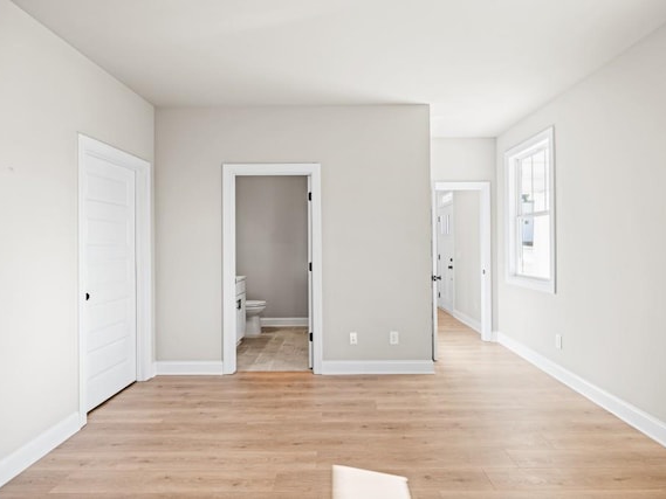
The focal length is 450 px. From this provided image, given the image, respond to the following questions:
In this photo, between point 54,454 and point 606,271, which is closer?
point 54,454

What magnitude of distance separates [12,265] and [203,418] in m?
1.61

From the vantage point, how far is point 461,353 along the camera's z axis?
514cm

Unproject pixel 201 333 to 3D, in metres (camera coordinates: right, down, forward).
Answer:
(-1.29, 0.83, 4.43)

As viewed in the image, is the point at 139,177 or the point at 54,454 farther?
the point at 139,177

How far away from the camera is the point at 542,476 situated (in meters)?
2.41

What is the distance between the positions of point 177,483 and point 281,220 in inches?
207

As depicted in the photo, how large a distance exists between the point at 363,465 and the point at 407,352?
1.92 metres

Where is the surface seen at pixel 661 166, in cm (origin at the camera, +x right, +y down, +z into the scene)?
(210, -53, 282)

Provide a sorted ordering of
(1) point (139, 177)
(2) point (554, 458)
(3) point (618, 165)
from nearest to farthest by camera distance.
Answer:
(2) point (554, 458)
(3) point (618, 165)
(1) point (139, 177)

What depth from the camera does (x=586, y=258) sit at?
367 cm

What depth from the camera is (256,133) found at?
14.6 ft

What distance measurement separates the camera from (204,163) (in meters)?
4.44

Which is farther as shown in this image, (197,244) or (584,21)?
(197,244)

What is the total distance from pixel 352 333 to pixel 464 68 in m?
2.55

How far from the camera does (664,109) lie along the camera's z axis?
2808 millimetres

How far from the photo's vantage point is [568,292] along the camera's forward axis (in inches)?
157

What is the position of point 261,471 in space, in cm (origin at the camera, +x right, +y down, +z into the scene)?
(-40, 124, 250)

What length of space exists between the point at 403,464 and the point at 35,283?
239cm

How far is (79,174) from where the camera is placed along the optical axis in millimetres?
3105

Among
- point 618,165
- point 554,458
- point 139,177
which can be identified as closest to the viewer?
point 554,458

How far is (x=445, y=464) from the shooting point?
8.36 ft

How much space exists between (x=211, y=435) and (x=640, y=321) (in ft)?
9.86
